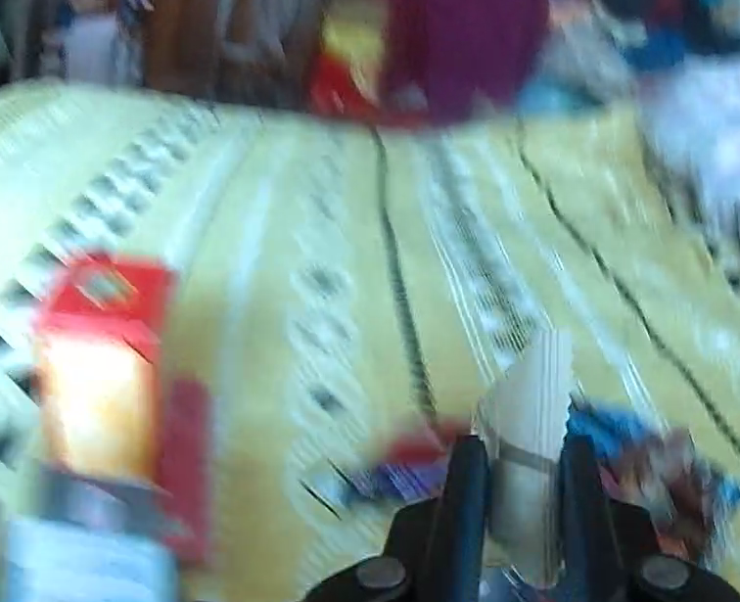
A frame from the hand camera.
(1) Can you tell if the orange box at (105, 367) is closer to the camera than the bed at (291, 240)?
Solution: yep
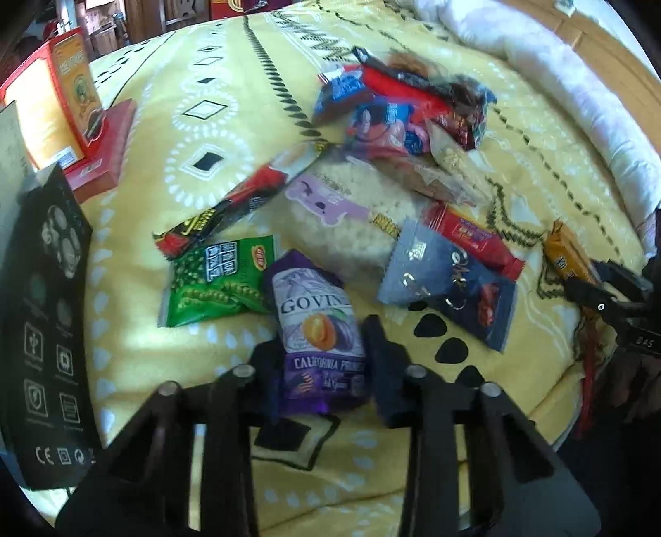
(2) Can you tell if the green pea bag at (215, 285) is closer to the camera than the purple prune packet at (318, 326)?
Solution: nope
